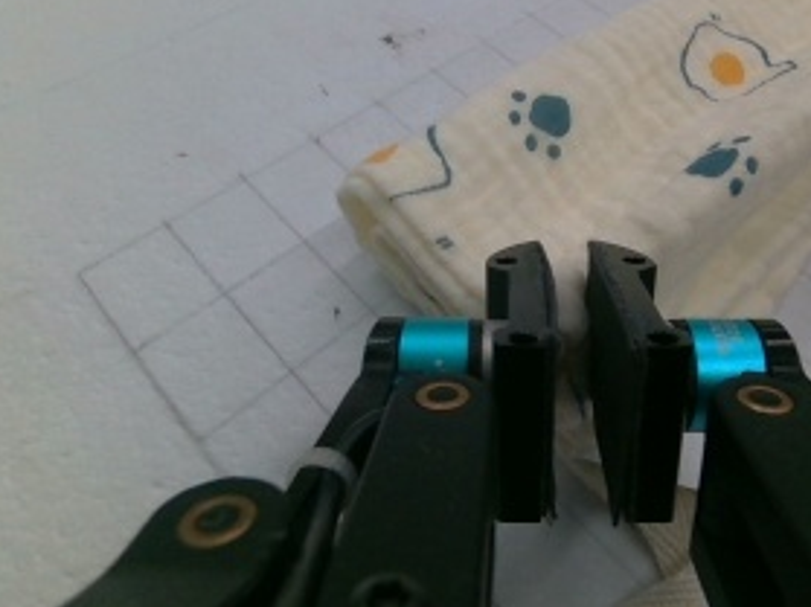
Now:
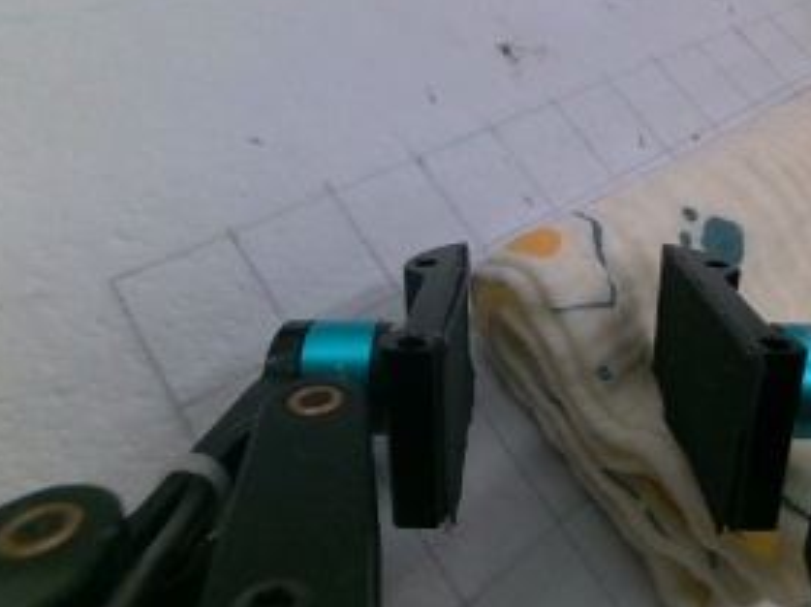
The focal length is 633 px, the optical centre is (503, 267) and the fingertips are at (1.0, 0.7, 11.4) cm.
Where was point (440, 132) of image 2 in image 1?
[333, 115]
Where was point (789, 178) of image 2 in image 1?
[617, 53]
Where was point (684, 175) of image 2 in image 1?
[519, 71]
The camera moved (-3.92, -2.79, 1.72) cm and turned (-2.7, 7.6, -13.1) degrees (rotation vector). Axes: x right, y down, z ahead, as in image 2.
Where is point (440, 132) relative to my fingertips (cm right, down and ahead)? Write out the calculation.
Same point in image 1: (333, 115)
Lens distortion: small
With the camera's turn undone = (333, 115) rotated by (2.7, -7.6, 13.1) degrees = (282, 29)
Shift in x = 282 - 440 = -158 px
Pixels from centre = 282 - 503 = -221 px
Depth = (focal length · move right - pixels from centre · move ahead) / shift = (633 · (-3.92) - (-221) · 1.72) / (-158) = (-2481.36 - (-380.12)) / (-158) = -2101.24 / (-158) = 13.3 cm
Right of the camera = (x - centre x) · depth / focal length = (440 - 503) · 13.3 / 633 = -1.3 cm
Down from the camera = (y - centre y) · depth / focal length = (132 - 267) · 13.3 / 633 = -2.8 cm
From the fingertips = (right, down, depth) - fingertips = (-1.3, -2.8, 13.3) - (1.0, 0.7, 11.4) = (-2.3, -3.5, 1.9) cm
Between the fingers? no
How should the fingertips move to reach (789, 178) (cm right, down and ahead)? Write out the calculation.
Same point in image 1: (617, 53)
Lens distortion: small
With the camera's turn undone = (617, 53) rotated by (2.7, -7.6, 13.1) degrees = (582, 46)
Shift in x = 582 - 789 = -207 px
Pixels from centre = 582 - 503 = 79 px
Depth = (focal length · move right - pixels from centre · move ahead) / shift = (633 · (-3.92) - 79 · 1.72) / (-207) = (-2481.36 - 135.88) / (-207) = -2617.24 / (-207) = 12.6 cm
Right of the camera = (x - centre x) · depth / focal length = (789 - 503) · 12.6 / 633 = 5.7 cm
Down from the camera = (y - centre y) · depth / focal length = (178 - 267) · 12.6 / 633 = -1.8 cm
From the fingertips = (right, down, depth) - fingertips = (5.7, -1.8, 12.6) - (1.0, 0.7, 11.4) = (4.7, -2.5, 1.2) cm
Between the fingers? no
